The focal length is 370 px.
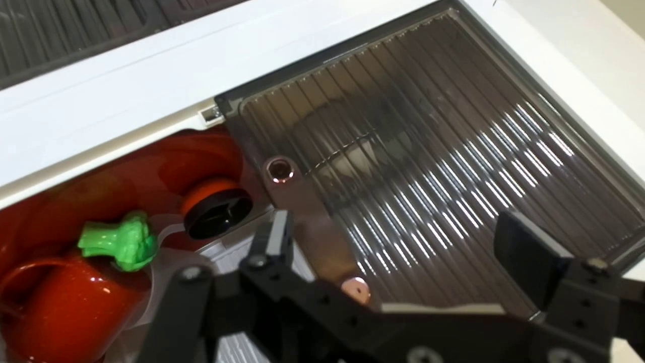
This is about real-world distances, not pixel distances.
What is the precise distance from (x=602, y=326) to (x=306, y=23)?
0.794 ft

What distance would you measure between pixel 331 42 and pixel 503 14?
138 millimetres

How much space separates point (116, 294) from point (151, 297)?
4.3 cm

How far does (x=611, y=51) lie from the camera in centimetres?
53.5

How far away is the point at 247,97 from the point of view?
239mm

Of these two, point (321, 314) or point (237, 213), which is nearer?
point (321, 314)

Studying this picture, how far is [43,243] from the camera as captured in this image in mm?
303

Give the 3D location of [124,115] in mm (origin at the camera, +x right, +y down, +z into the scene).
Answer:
(-118, -39, 220)

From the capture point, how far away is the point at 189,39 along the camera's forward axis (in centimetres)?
24.7

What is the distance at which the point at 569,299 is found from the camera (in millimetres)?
93

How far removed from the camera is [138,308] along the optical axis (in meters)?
0.349

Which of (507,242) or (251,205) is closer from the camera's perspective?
(507,242)

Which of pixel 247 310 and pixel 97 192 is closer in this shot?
pixel 247 310

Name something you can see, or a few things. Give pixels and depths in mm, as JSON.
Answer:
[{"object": "red mug", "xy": [73, 310], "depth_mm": 313}]

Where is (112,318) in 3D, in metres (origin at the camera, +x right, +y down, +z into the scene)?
(-0.186, 0.122, 0.328)

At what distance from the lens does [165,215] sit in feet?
1.203

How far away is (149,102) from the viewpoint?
0.225 m
